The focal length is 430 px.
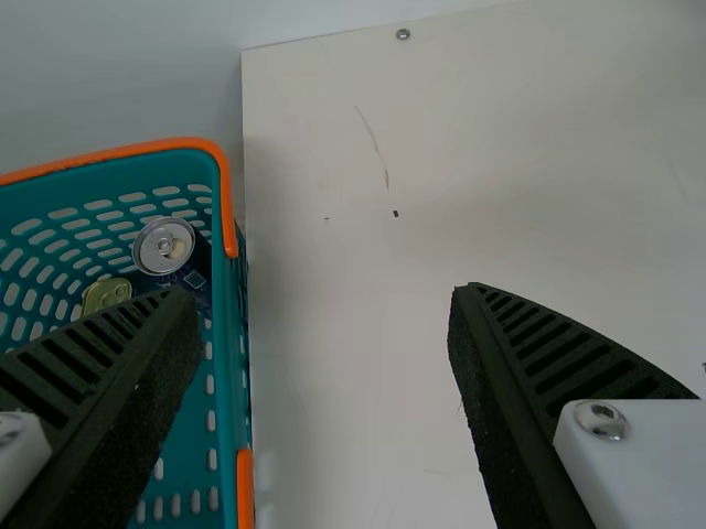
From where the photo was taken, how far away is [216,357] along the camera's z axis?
0.850 ft

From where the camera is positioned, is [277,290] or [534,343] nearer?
[534,343]

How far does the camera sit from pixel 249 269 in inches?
13.88

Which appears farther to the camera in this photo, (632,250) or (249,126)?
(249,126)

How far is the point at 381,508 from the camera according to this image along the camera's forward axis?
10.87 inches

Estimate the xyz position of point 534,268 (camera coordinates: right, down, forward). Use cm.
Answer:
(13.9, 0.8, 32.8)

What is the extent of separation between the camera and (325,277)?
0.343 m

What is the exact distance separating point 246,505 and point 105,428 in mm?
187

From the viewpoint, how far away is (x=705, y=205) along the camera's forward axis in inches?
13.13

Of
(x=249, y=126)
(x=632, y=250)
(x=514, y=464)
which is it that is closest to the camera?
(x=514, y=464)

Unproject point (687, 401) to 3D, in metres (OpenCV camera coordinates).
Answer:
(0.052, 0.023, 0.067)

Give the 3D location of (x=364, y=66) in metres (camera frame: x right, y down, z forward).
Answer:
(0.012, -0.189, 0.424)

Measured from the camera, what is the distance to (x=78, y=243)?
0.436 metres

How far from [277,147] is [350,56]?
12.5 cm

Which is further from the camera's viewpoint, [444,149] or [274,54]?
[274,54]

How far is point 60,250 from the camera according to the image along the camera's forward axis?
43.3cm

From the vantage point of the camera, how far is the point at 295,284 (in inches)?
13.50

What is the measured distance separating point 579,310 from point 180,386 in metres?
0.293

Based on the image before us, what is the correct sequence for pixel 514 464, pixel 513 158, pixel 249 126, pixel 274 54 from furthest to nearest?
pixel 274 54 > pixel 249 126 > pixel 513 158 > pixel 514 464

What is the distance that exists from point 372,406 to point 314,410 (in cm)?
4.1

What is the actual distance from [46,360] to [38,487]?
0.029m

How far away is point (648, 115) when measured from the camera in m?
0.371

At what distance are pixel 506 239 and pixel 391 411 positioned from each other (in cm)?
15.9
